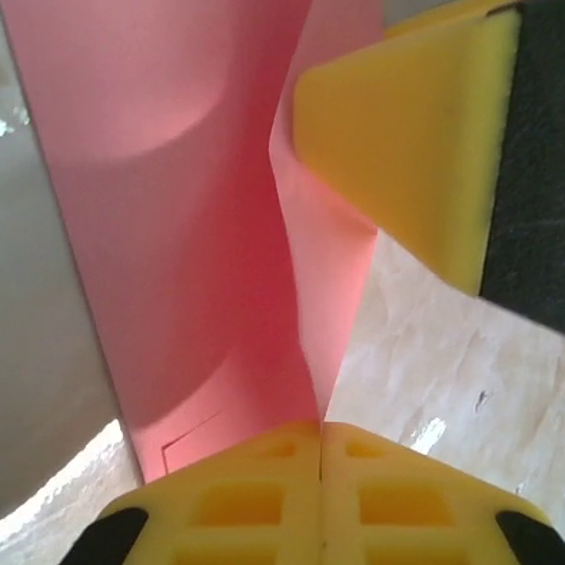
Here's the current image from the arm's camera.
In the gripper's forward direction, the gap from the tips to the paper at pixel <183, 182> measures 24 millimetres.
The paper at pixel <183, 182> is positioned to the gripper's left.
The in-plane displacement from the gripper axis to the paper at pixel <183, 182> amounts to 24 millimetres left and 38 millimetres up.
